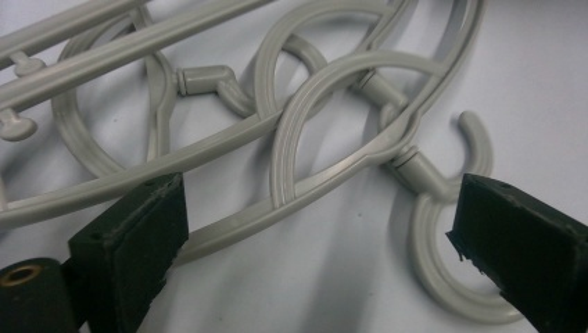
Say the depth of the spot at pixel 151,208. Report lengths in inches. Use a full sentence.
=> From the lens, the spot at pixel 151,208 is about 2.9 inches away.
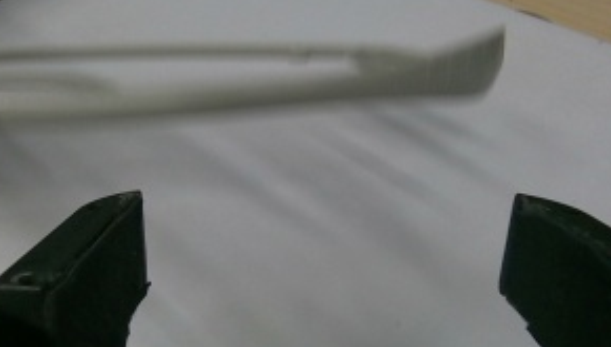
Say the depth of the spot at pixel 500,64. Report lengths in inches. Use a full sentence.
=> From the lens, the spot at pixel 500,64 is about 11.9 inches away.
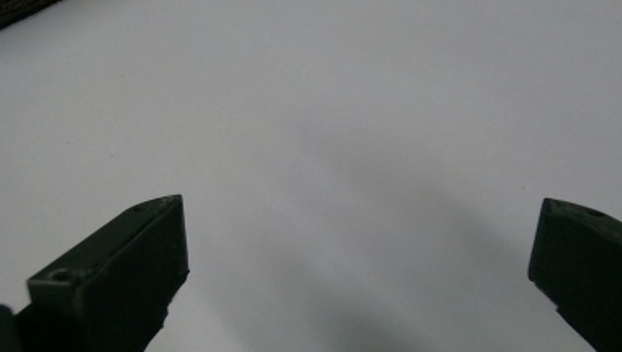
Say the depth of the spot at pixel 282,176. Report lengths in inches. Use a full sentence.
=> From the lens, the spot at pixel 282,176 is about 7.5 inches away.
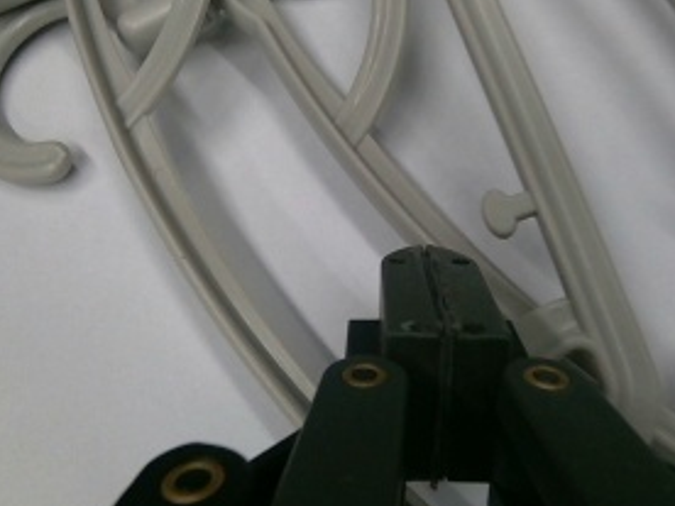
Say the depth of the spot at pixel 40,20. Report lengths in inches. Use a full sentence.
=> From the lens, the spot at pixel 40,20 is about 6.6 inches away.
